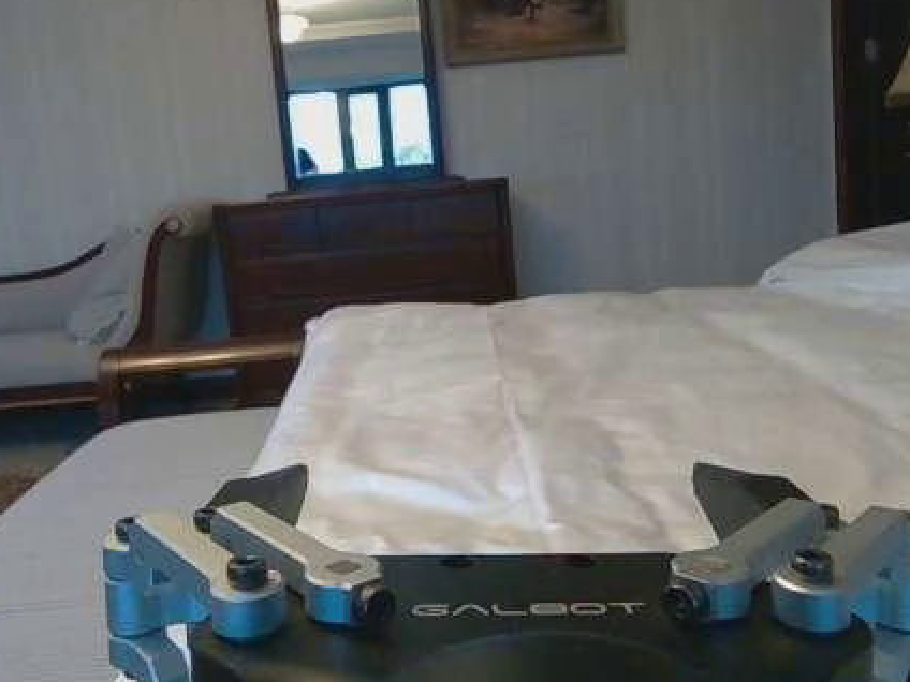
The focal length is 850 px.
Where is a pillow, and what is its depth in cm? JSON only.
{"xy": [106, 299], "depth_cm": 328.4}
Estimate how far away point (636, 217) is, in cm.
386.8
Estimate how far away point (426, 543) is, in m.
0.655
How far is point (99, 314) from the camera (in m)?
3.267
